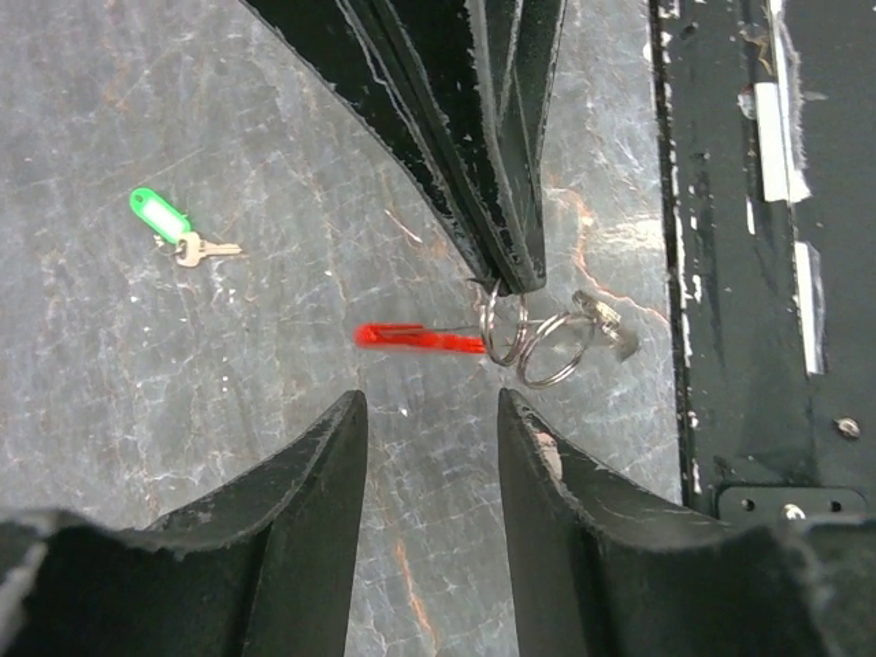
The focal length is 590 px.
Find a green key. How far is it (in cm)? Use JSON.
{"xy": [152, 208], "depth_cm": 41.4}
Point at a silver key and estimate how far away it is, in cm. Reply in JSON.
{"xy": [196, 249], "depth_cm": 42.2}
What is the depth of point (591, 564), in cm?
6.0
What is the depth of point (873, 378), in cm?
30.1
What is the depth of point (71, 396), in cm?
44.0
